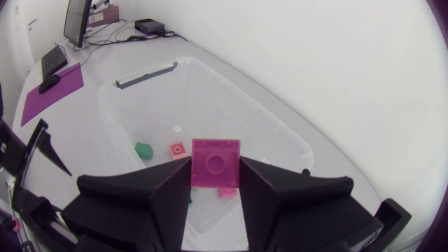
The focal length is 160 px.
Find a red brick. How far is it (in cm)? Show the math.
Location: (215, 162)
Edge pixels: (215, 187), (216, 139)
Span in pixels = sqrt((216 - 215)**2 + (187 - 139)**2) = 48 px
Actual span ~ 3.1 cm
Distance from the camera = focal length * actual span / span in pixels = 160 * 3.1 / 48 = 10.3 cm
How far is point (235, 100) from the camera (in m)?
0.249
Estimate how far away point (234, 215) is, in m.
0.269
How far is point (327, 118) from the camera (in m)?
0.457
